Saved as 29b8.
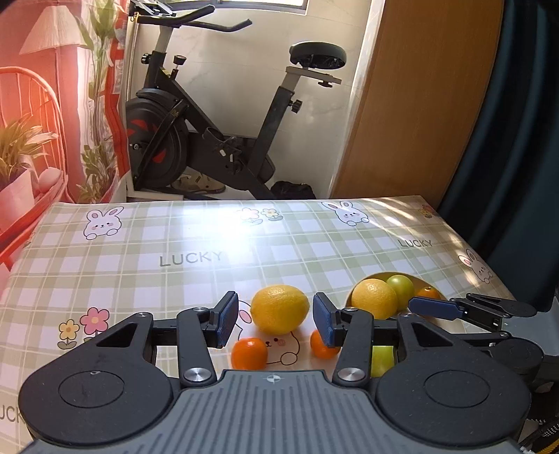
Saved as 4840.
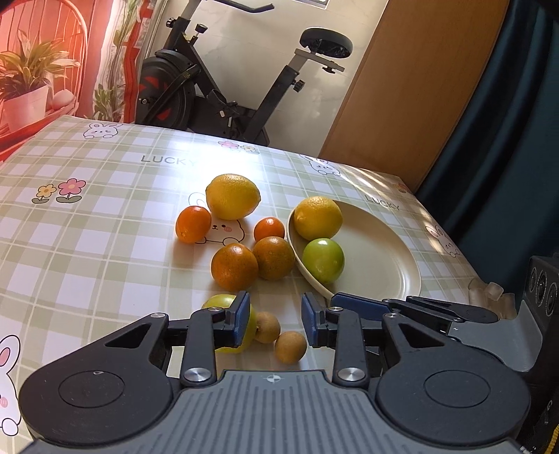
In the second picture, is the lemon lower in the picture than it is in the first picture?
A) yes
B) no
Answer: B
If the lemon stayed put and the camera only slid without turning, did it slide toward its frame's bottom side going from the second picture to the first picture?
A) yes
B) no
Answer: B
